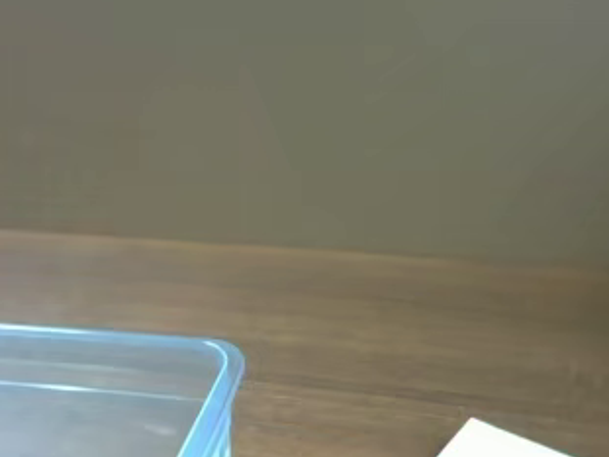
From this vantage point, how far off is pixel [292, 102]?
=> Approximately 23.7 inches
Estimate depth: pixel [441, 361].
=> Approximately 17.8 inches
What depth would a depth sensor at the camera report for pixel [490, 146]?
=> Approximately 22.7 inches
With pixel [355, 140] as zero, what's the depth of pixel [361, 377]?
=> Approximately -6.4 inches
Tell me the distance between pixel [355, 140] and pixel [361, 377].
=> Approximately 9.7 inches
